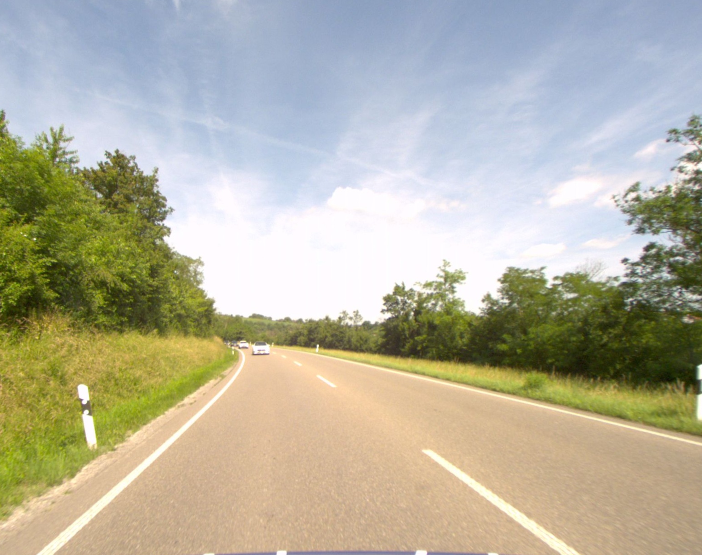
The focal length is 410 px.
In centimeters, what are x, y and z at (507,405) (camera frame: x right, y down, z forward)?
(368, 314, 1037)

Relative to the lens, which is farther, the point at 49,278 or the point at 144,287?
the point at 144,287

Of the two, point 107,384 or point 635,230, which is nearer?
point 107,384

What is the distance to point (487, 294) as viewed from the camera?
139 ft

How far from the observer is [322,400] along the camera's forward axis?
10731 mm

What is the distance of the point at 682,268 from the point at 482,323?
658 inches

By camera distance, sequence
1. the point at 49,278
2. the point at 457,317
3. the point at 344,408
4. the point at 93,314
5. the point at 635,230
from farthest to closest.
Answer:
the point at 457,317
the point at 635,230
the point at 93,314
the point at 49,278
the point at 344,408

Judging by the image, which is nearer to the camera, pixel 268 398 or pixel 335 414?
pixel 335 414

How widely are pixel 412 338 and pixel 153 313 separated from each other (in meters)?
44.2

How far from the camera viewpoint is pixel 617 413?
8568 millimetres

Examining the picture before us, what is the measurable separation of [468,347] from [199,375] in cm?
3391

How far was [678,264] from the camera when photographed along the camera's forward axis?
90.4 ft

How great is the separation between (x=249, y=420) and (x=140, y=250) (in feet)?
55.9

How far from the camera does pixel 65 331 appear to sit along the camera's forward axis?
11647 millimetres

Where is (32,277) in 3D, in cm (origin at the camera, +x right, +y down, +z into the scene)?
(-893, -8, 1041)

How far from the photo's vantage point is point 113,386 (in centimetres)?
1076

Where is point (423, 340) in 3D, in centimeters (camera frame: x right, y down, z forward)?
(1017, 955, 6296)

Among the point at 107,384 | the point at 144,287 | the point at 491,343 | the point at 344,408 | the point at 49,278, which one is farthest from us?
the point at 491,343

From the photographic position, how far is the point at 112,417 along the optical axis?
8.14 metres

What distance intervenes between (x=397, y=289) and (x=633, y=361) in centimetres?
3607

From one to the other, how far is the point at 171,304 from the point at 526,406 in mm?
27046

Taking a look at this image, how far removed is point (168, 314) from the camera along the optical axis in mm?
26625

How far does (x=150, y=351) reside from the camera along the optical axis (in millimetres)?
16652
